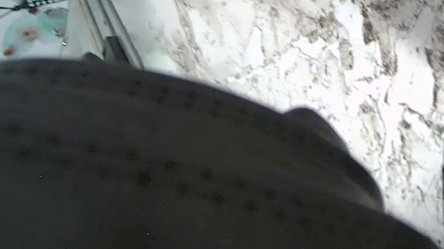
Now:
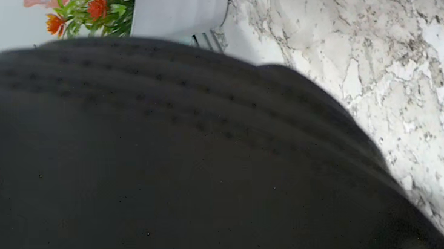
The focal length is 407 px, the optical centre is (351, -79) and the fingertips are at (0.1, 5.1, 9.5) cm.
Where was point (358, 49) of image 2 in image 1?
[263, 18]
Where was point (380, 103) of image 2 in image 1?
[282, 78]
